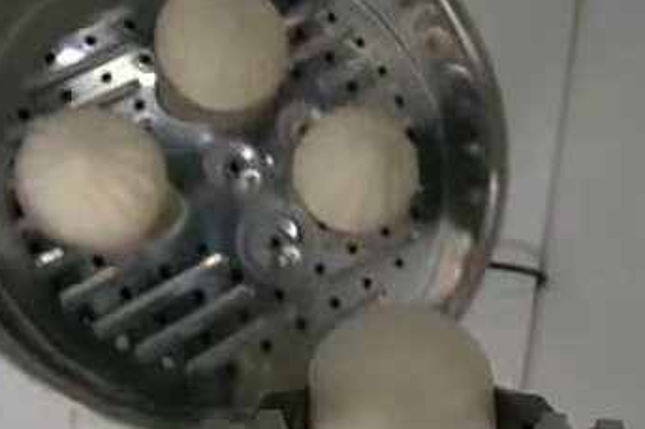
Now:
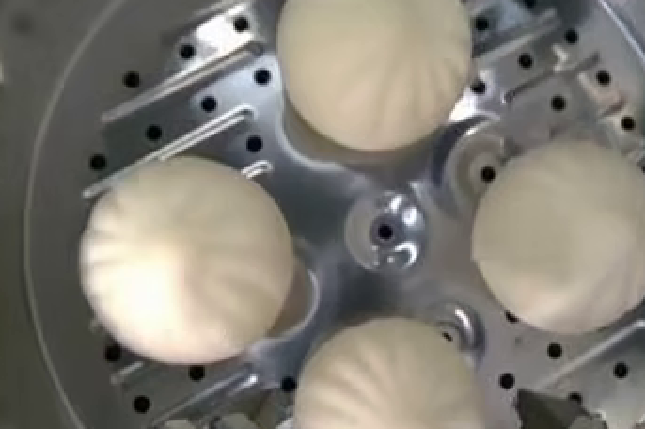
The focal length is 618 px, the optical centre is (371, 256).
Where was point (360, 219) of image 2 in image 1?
[216, 157]
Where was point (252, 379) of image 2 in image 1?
[139, 265]
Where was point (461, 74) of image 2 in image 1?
[283, 64]
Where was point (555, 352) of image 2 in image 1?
[352, 249]
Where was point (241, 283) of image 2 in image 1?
[132, 183]
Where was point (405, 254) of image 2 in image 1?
[251, 178]
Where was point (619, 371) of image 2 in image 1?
[398, 263]
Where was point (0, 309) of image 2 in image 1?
out of view
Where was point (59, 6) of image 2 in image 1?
[0, 3]
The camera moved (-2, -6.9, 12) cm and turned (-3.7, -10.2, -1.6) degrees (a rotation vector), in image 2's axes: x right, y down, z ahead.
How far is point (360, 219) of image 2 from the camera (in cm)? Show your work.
Match in image 1: (216, 157)
Lens distortion: small
Corrected for the turn = (216, 157) rotated by (3.7, 10.2, 1.6) degrees = (331, 116)
Disparity in y = 116 - 219 = -103 px
Pixels from centre = 116 - 256 = -140 px
Depth = (focal length × move down - pixels from centre × move ahead) / disparity = (618 × (-6.9) - (-140) × 12) / (-103) = (-4264.2 - (-1680)) / (-103) = -2584.2 / (-103) = 25.1 cm
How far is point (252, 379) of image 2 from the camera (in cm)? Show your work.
Match in image 1: (139, 265)
Lens distortion: small
Corrected for the turn = (139, 265) rotated by (3.7, 10.2, 1.6) degrees = (258, 221)
Disparity in y = 221 - 379 = -158 px
Pixels from centre = 221 - 256 = -35 px
Depth = (focal length × move down - pixels from centre × move ahead) / disparity = (618 × (-6.9) - (-35) × 12) / (-158) = (-4264.2 - (-420)) / (-158) = -3844.2 / (-158) = 24.3 cm
